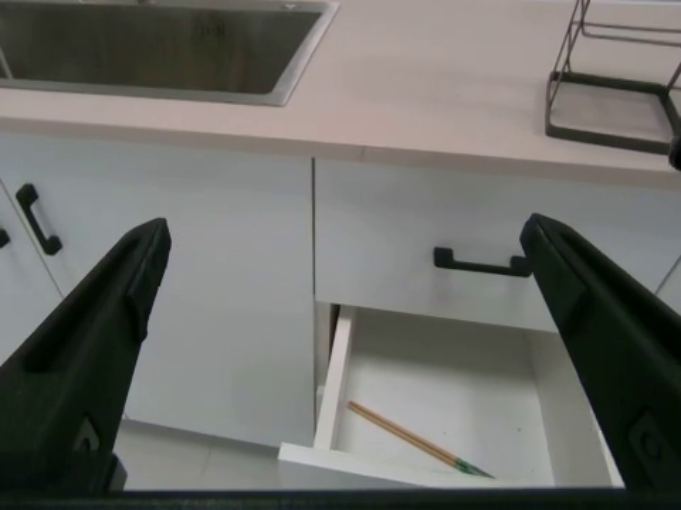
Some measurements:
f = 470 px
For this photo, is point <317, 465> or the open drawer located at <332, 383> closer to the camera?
point <317, 465>

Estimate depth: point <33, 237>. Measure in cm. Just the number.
59.4

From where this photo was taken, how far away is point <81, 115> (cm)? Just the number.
46.6

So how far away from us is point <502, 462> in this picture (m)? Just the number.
0.636

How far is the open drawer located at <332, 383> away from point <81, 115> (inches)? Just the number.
16.0

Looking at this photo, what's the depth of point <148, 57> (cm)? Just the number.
85.7

